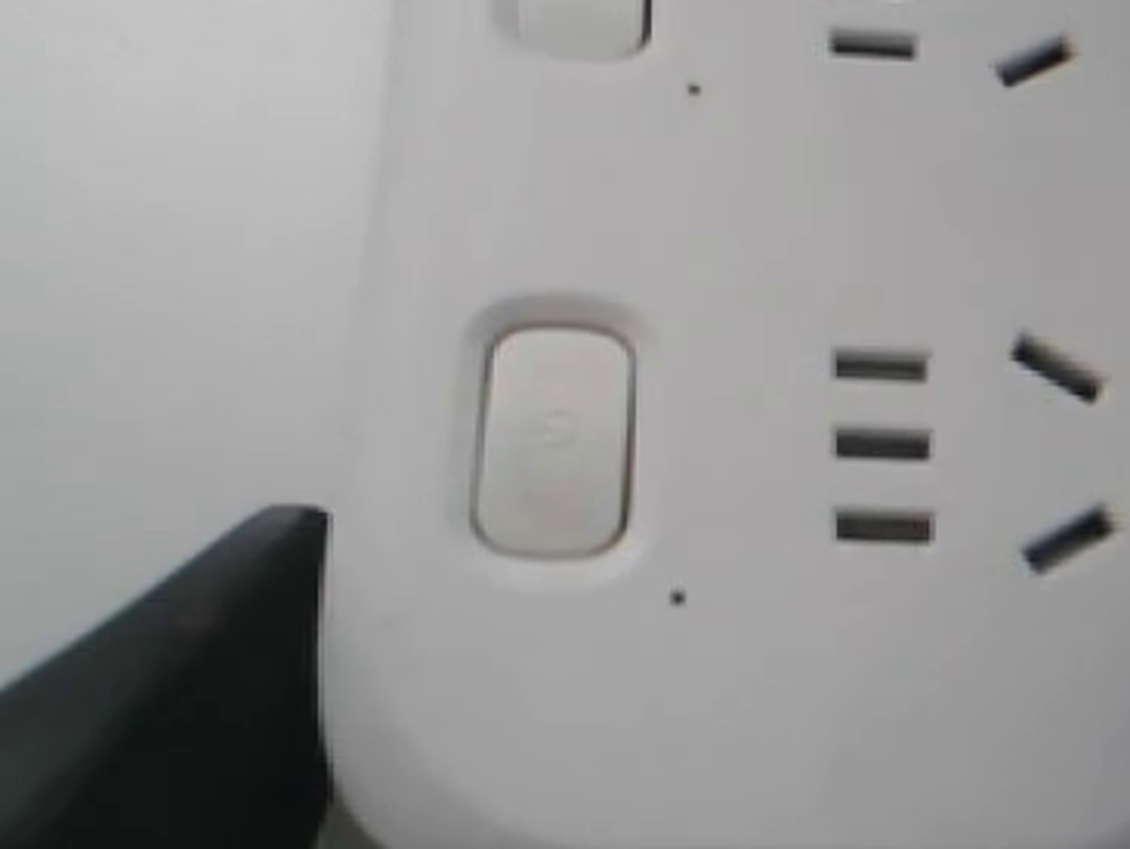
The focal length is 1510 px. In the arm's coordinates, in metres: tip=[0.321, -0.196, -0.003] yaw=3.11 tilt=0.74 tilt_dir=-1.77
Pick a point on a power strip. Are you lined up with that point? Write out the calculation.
Power strip: at (798, 557)
Where the gripper would land if lowered straight down: (803, 669)
Error right in the image: about -0.003 m
Error up in the image: about 0.006 m
Image right, in the arm's axes = (cos(yaw), sin(yaw)) = (cos(3.11), sin(3.11)) = (-1.000, 0.032)
Image up, in the arm's axes = (-sin(yaw), cos(yaw)) = (-0.032, -1.000)
Move = error right * image right + error up * image up = -0.003 * (-1.000, 0.032) + 0.006 * (-0.032, -1.000) = (0.003, -0.006) m
Target = tip + move = (0.321, -0.196) + (0.003, -0.006) = (0.324, -0.202) m
Distance to move = sqrt(0.003^2 + (-0.006)^2) = 0.007 m
Lined up (within 0.02 m)? 0.007 < 0.02, so yes
